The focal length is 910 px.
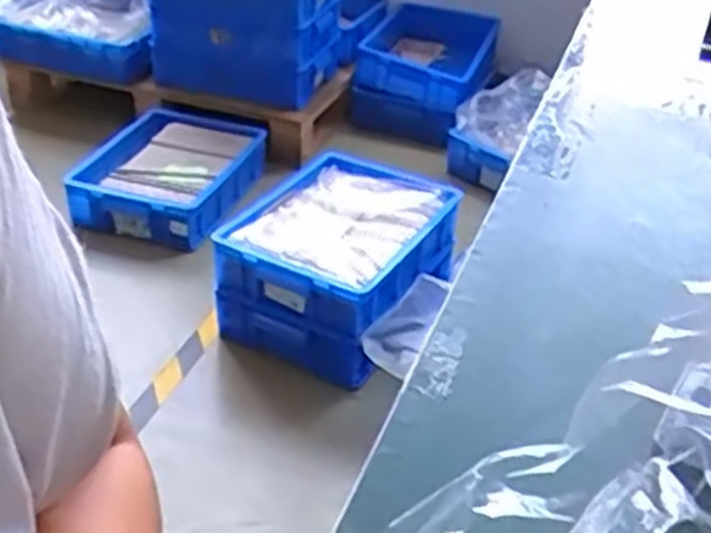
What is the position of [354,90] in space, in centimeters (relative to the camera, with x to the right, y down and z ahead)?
(-0.2, -50.2, 259.7)

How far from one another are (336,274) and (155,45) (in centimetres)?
114.2

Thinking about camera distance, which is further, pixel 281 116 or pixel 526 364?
pixel 281 116

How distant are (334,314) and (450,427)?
3.594 ft

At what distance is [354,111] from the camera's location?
8.710 ft

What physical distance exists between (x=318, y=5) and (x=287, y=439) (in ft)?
4.168

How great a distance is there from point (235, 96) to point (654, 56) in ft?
4.246

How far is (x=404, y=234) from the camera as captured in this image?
1.667 metres

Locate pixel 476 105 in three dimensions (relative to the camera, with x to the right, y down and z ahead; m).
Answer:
(0.314, -0.419, 2.360)

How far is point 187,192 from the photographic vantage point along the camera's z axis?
6.722 ft

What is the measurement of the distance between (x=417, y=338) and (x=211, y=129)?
0.979 meters

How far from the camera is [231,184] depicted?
7.072 ft

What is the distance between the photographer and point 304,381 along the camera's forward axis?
162.1cm

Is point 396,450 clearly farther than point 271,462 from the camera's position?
No

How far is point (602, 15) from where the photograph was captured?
1.352 meters

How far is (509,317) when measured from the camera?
1.665 feet

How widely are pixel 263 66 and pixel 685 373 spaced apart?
208.9 cm

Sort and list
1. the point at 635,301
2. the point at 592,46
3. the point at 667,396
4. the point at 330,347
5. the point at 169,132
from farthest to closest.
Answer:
1. the point at 169,132
2. the point at 330,347
3. the point at 592,46
4. the point at 635,301
5. the point at 667,396

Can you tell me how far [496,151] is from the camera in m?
2.237

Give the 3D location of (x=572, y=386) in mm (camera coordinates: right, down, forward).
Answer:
(106, 58, 443)

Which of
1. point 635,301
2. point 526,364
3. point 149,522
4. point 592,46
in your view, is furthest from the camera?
point 592,46

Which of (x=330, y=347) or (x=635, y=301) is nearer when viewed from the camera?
(x=635, y=301)

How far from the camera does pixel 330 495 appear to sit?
1416 mm
